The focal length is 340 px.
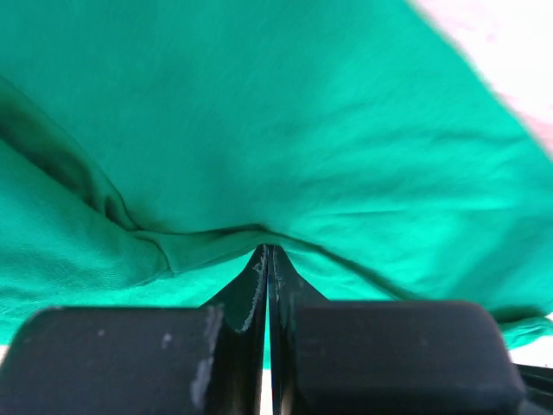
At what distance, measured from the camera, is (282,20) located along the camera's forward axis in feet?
0.352

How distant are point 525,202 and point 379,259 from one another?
10.6 cm

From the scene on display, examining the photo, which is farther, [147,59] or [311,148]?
[311,148]

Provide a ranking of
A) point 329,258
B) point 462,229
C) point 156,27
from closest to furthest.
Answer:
point 156,27, point 329,258, point 462,229

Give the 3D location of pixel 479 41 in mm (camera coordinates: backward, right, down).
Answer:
(-130, 79, -65)

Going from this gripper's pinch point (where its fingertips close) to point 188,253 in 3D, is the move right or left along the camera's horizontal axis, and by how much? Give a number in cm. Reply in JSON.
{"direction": "left", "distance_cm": 3.3}

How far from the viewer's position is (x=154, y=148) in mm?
118

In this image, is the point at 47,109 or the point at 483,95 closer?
the point at 47,109

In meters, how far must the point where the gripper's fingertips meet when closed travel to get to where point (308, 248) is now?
0.024

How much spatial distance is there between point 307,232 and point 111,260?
0.084m

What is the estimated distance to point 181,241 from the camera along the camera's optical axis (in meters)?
0.139

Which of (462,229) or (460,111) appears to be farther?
(462,229)

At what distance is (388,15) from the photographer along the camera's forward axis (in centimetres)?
11.4

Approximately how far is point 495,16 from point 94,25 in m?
0.138

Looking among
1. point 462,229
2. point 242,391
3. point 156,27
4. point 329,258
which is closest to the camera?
point 242,391

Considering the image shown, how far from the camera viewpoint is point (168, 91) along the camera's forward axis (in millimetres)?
110

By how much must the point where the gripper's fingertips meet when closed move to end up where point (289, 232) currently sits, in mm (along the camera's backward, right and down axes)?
(-7, 9, -8)

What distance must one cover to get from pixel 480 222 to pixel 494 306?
4.52 inches

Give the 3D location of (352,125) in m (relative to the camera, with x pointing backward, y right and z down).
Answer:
(-0.140, 0.031, -0.035)

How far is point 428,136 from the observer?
0.509 ft

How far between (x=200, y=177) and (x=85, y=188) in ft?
0.129

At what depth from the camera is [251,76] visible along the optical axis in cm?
11.7

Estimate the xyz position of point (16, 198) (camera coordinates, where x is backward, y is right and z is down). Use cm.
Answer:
(-9.2, -7.2, -0.3)

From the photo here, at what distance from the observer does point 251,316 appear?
0.075 metres

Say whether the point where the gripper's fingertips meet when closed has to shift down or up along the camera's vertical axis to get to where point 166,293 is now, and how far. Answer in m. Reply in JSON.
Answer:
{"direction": "down", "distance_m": 0.020}

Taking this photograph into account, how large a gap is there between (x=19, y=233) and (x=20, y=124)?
31 mm

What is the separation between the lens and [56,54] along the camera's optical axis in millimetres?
91
